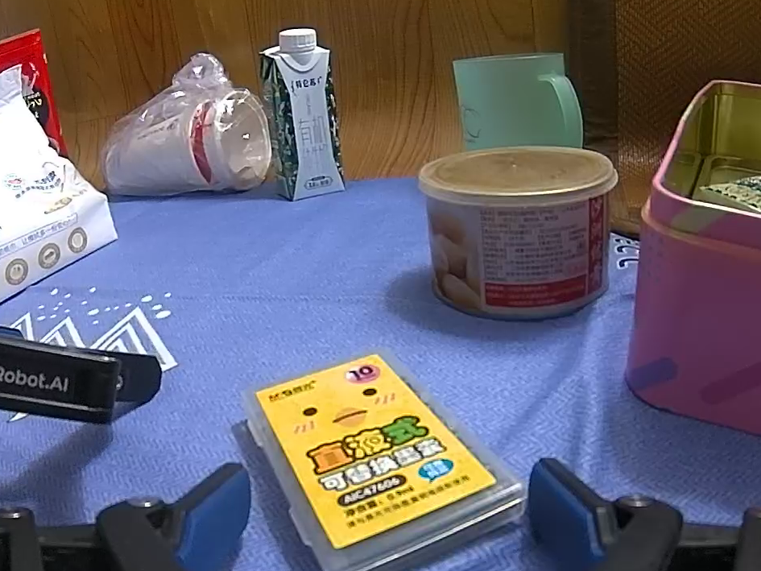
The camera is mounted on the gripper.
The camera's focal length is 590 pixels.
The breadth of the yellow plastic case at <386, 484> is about 5.0 centimeters.
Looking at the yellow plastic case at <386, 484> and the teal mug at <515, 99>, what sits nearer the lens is the yellow plastic case.
